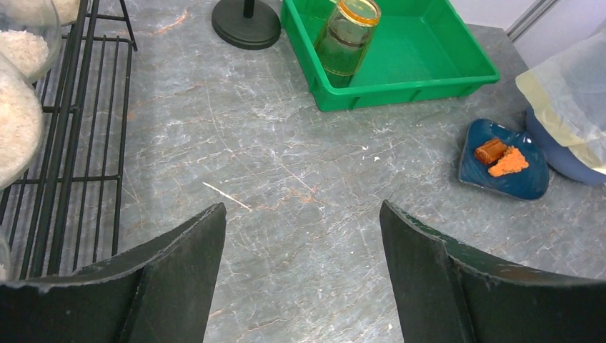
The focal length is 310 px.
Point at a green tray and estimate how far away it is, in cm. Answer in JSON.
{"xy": [426, 63], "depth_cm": 61.7}
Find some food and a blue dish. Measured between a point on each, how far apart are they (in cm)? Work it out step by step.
Food: at (512, 162), depth ~ 50.3 cm
Blue dish: at (524, 185), depth ~ 51.2 cm
Offset across the image ~ 4.7 cm
Depth offset = 51.2 - 50.3 = 0.9 cm
Straight-line distance = sqrt(offset across the image**2 + depth offset**2) = sqrt(4.7**2 + 0.9**2) = 4.8 cm
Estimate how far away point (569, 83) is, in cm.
45.5
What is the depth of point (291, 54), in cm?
52.3
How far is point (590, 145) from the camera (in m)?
0.474
